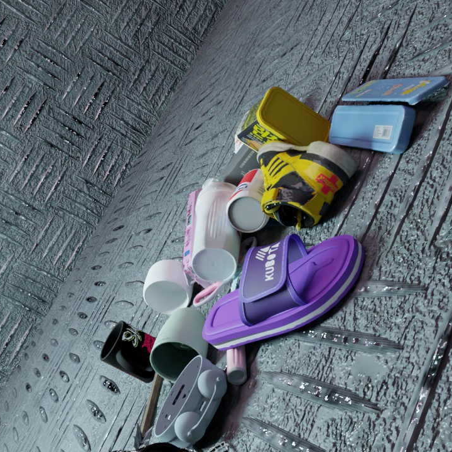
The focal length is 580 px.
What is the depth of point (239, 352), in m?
0.836
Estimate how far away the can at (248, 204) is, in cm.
95.6
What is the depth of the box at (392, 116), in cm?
80.7
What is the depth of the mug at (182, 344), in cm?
92.2
